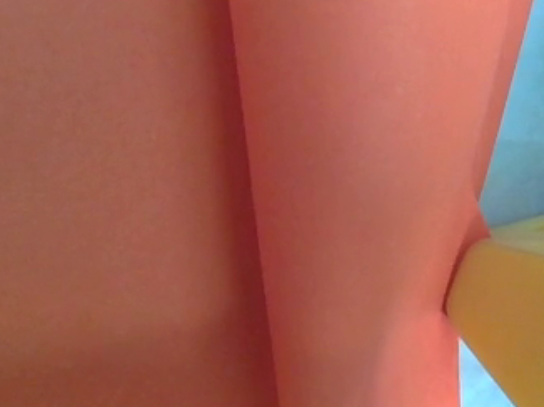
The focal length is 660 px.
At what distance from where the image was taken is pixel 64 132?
6.9 centimetres

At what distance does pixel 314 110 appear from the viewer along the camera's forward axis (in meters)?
0.080

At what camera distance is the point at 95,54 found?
0.227ft

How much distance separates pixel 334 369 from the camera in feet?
0.297

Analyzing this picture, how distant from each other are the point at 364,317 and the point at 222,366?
0.021 meters

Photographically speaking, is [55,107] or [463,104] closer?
[55,107]

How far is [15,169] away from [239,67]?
1.06 inches

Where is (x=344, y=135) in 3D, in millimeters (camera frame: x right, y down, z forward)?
(9, -8, 82)

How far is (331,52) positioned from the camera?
0.079 meters

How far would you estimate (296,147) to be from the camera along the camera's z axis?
0.081 metres

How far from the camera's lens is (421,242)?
9.3 centimetres

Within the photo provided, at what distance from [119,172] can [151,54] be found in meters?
0.013

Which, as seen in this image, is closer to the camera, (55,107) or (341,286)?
(55,107)

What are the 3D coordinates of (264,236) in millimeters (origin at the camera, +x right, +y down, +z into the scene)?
(-1, 4, 83)

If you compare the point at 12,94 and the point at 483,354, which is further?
the point at 483,354

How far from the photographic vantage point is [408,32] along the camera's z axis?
84 millimetres

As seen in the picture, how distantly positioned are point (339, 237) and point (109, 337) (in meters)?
0.031

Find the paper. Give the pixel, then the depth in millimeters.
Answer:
[29,187], 68 millimeters
